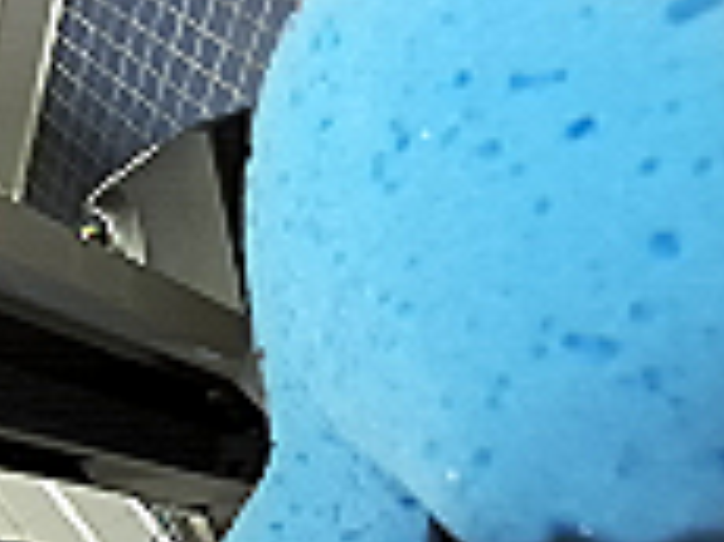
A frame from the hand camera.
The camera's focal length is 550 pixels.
1. Please tell me the depth of point (103, 28) as seen from the camera. Answer in millimeters.
970
2. Could you estimate how far point (110, 198) is from the camera (millimeters)?
572
3. Need depth of point (229, 242) from the camera. Answer in millimeters.
487
4. Is point (97, 160) less than 1400 mm from the camera?
Yep.
5. Compute the depth of point (84, 141) in camera coordinates. Answer in millimeters.
1054
6. how far away is point (103, 223) from the camera in this shot
Answer in millimeters.
569
7. What's the range from the camera to point (154, 204) (millimeters)?
542
8. In three-dimensional space, how far apart are point (229, 242) and point (84, 141) (millimeters)?
727
